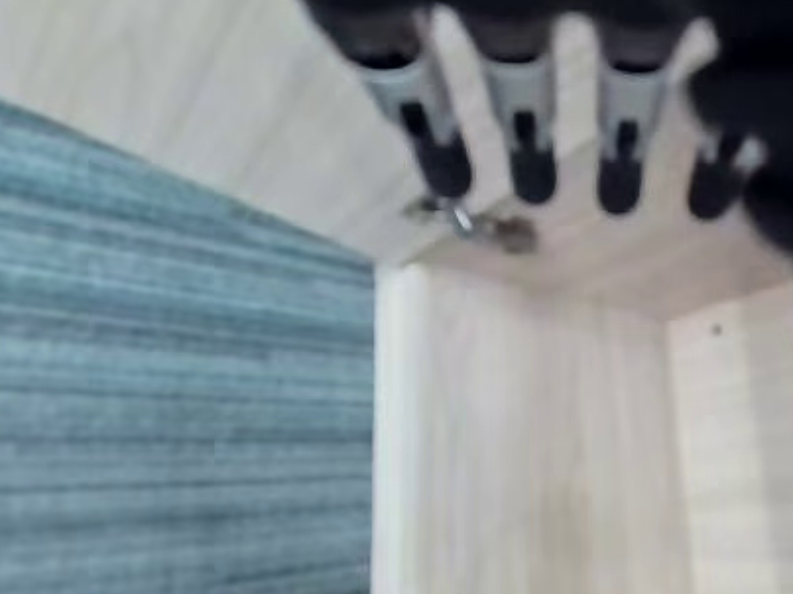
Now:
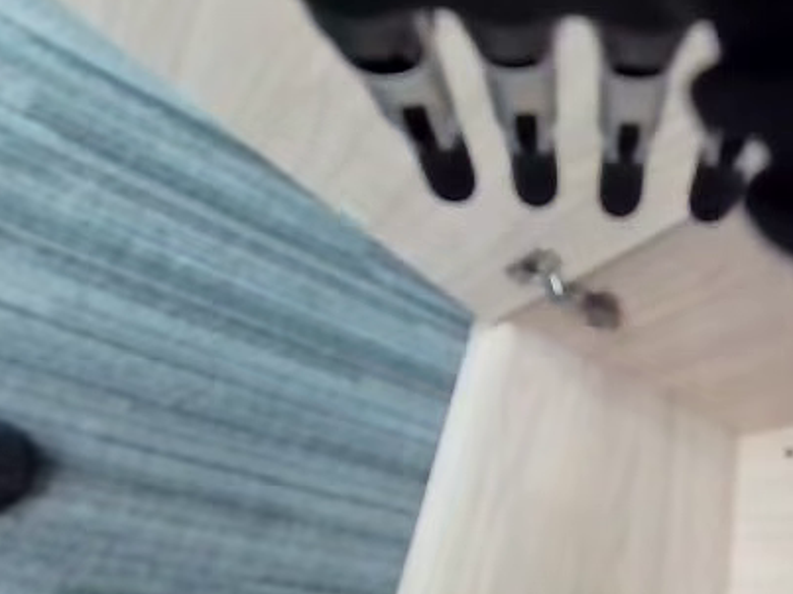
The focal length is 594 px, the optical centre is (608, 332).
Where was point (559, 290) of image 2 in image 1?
[467, 223]
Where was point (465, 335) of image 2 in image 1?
[370, 282]
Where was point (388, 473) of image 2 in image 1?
[328, 443]
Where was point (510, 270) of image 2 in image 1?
[408, 211]
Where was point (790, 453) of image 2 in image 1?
[717, 330]
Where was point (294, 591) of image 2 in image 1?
[266, 580]
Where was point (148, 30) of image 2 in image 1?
out of view
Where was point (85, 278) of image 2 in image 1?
out of view
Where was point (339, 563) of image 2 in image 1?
[304, 542]
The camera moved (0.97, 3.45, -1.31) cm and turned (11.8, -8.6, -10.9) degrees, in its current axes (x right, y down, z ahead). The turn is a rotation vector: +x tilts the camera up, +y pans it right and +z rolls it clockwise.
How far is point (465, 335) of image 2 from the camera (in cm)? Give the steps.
In image 1: (370, 282)
Lens distortion: small
With the camera's turn undone = (370, 282) rotated by (-11.8, 8.6, 10.9) degrees = (470, 370)
Disparity in y = 370 − 335 = 35 px
Pixels from centre = 370 − 332 = 38 px
Depth = (focal length × move down − pixels from centre × move ahead) / disparity = (594 × 3.45 − 38 × (-1.31)) / 35 = (2049.3 − (-49.78)) / 35 = 2099.08 / 35 = 60.0 cm
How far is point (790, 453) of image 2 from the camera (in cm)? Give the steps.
In image 1: (717, 330)
Lens distortion: small
With the camera's turn undone = (717, 330) rotated by (-11.8, 8.6, 10.9) degrees = (802, 487)
Disparity in y = 487 − 453 = 34 px
Pixels from centre = 487 − 332 = 155 px
Depth = (focal length × move down − pixels from centre × move ahead) / disparity = (594 × 3.45 − 155 × (-1.31)) / 34 = (2049.3 − (-203.05)) / 34 = 2252.35 / 34 = 66.2 cm
